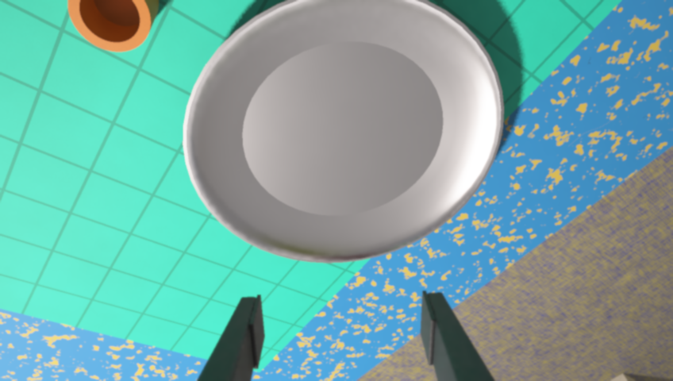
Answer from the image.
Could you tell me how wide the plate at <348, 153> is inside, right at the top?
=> About 7.4 in.
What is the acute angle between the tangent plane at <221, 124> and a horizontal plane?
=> About 19 deg.
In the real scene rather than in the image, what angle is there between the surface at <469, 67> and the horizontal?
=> About 25 deg.
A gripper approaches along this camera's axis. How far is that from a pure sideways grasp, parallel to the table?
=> About 51 deg.
